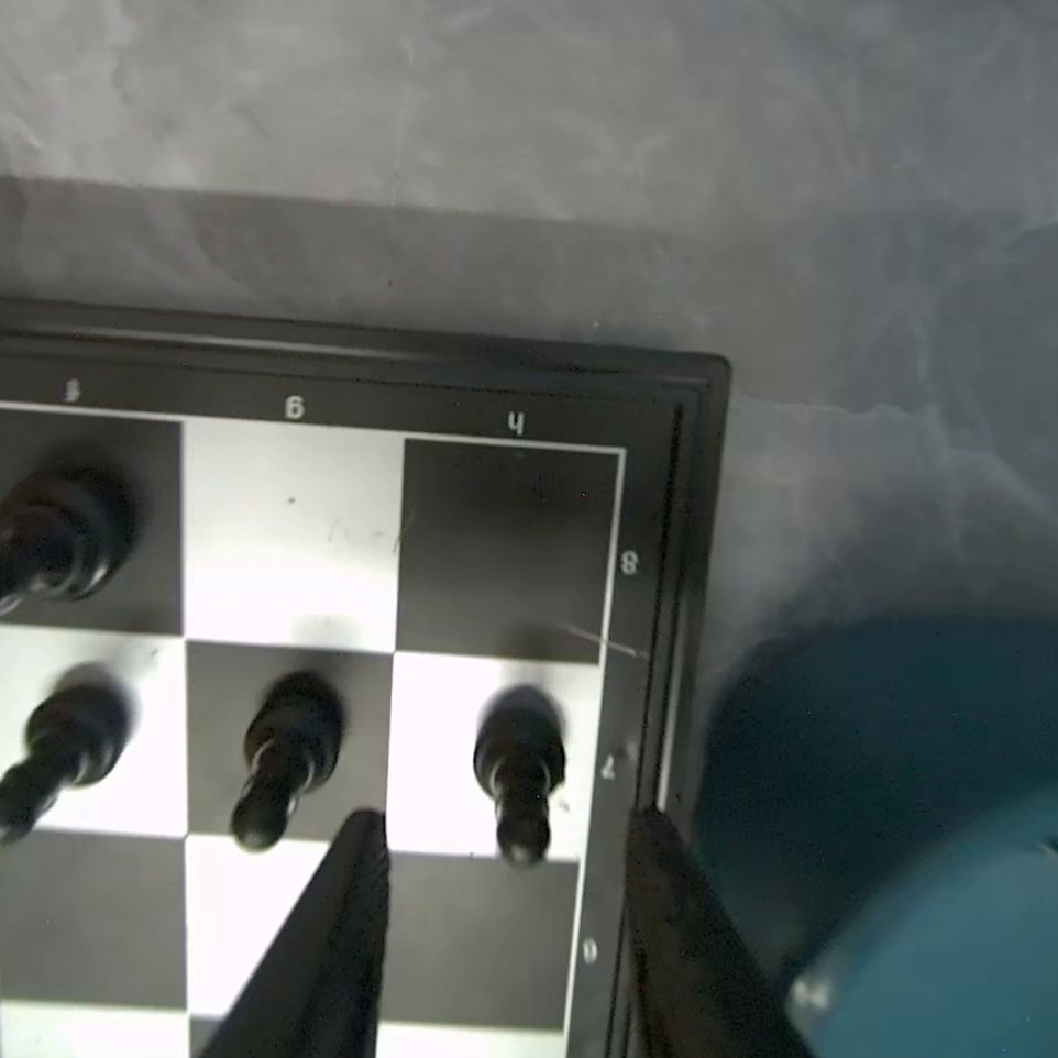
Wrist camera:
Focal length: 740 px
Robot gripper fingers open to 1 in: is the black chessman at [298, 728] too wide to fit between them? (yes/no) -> no
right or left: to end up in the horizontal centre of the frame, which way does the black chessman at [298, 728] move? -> right
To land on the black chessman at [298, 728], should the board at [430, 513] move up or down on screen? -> down
